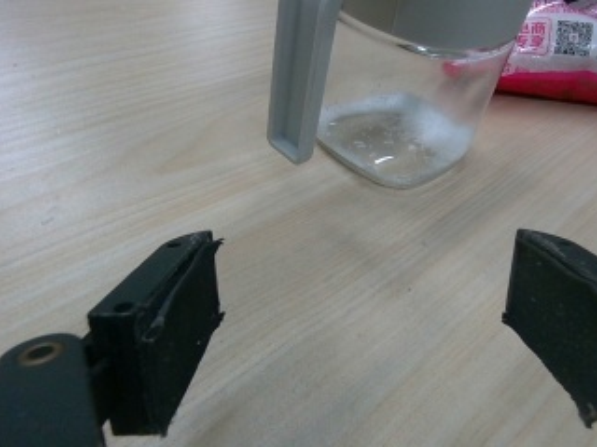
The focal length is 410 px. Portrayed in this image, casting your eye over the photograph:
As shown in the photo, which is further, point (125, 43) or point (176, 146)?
point (125, 43)

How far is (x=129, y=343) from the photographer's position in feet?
0.214

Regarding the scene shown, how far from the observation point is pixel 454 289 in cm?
15.1

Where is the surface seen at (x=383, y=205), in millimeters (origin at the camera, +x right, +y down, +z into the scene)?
(39, -8, 181)

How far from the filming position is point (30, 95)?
0.223 meters

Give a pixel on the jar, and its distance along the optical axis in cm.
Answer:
(403, 120), 16.7 cm

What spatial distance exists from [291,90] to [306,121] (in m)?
0.012

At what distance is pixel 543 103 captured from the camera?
0.268 metres

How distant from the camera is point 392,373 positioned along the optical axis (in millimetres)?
127

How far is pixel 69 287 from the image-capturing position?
142 millimetres

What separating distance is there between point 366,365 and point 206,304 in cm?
6.2

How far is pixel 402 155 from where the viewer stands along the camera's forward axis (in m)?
0.182

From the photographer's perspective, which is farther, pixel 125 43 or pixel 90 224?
pixel 125 43

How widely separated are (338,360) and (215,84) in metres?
0.184

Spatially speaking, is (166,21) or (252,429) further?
(166,21)

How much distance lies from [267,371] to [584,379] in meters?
0.085

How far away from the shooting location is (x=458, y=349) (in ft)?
0.438

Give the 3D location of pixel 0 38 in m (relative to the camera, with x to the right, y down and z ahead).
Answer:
(-0.183, -0.115, 0.265)
